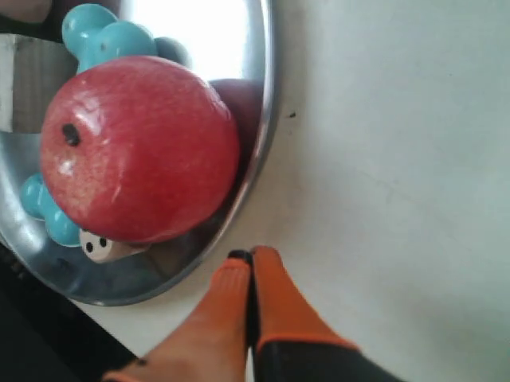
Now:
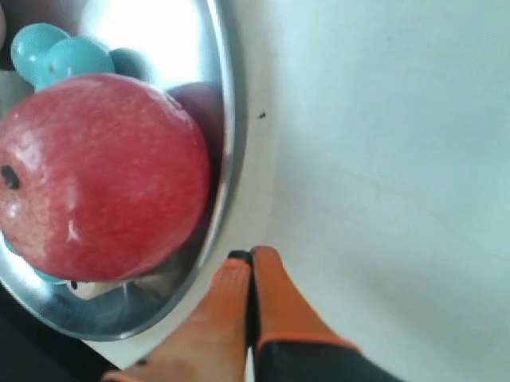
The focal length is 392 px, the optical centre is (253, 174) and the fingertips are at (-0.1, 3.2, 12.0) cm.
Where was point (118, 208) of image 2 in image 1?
[166, 176]
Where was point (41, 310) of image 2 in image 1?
[44, 272]
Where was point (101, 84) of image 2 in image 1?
[161, 66]
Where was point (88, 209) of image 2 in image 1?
[140, 172]
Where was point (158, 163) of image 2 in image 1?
[203, 141]
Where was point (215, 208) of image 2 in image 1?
[240, 192]
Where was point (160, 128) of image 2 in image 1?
[208, 112]
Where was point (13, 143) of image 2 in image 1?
[78, 105]
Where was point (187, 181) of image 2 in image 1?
[223, 162]
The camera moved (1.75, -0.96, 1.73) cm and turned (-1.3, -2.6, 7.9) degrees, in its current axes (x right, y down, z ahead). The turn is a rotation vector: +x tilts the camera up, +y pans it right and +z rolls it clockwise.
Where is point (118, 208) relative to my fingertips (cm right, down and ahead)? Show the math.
Same point in image 1: (166, 176)
Lens distortion: small
Without the rotation = (166, 176) rotated by (1.3, 2.6, -7.9) degrees = (185, 178)
Parallax in x = 185 - 118 = 67 px
Pixels from centre = 185 - 253 = -68 px
Depth = (focal length * move right - pixels from centre * move ahead) / parallax = (392 * 1.75 - (-68) * 1.73) / 67 = (686 - (-117.64)) / 67 = 803.64 / 67 = 12.0 cm
Right of the camera = (x - centre x) * depth / focal length = (118 - 253) * 12.0 / 392 = -4.1 cm
Down from the camera = (y - centre y) * depth / focal length = (208 - 174) * 12.0 / 392 = 1.0 cm
From the fingertips = (right, down, depth) - fingertips = (-4.1, 1.0, 12.0) - (-0.1, 3.2, 12.0) = (-4.0, -2.2, 0.0) cm
Between the fingers? no
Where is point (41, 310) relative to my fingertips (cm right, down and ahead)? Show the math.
Same point in image 1: (44, 272)
Lens distortion: small
Without the rotation = (44, 272) rotated by (1.3, 2.6, -7.9) degrees = (82, 286)
Parallax in x = 82 - 41 = 41 px
Pixels from centre = 82 - 253 = -171 px
Depth = (focal length * move right - pixels from centre * move ahead) / parallax = (392 * 1.75 - (-171) * 1.73) / 41 = (686 - (-295.83)) / 41 = 981.83 / 41 = 23.9 cm
Right of the camera ~ -12.7 cm
Down from the camera ~ 8.3 cm
From the fingertips = (right, down, depth) - fingertips = (-12.7, 8.3, 23.9) - (-0.1, 3.2, 12.0) = (-12.6, 5.1, 11.9) cm
Between the fingers? no
